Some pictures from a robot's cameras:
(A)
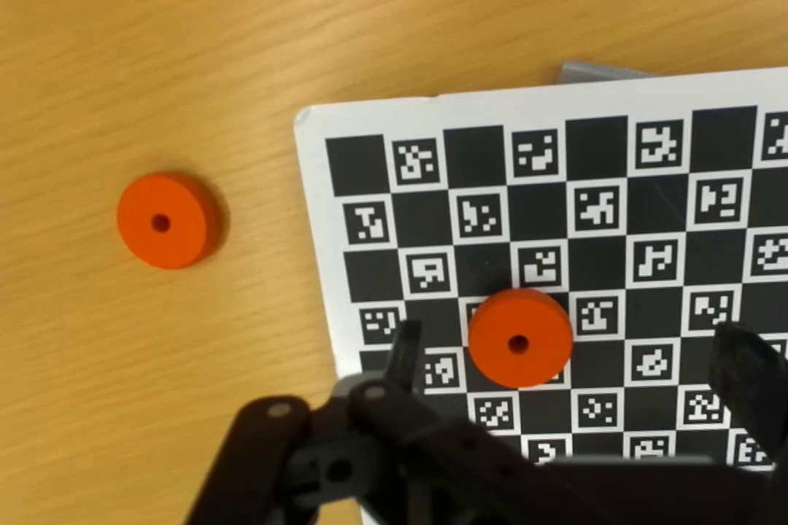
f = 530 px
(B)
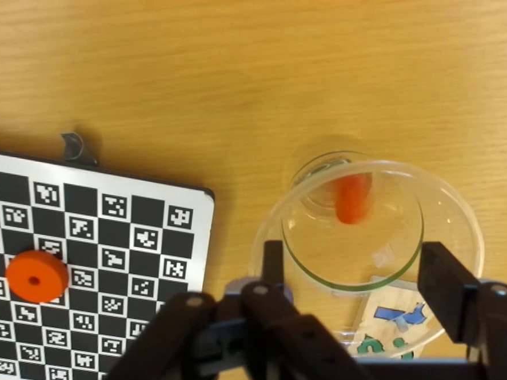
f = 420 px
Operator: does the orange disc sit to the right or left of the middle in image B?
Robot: left
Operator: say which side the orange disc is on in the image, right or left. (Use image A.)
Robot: right
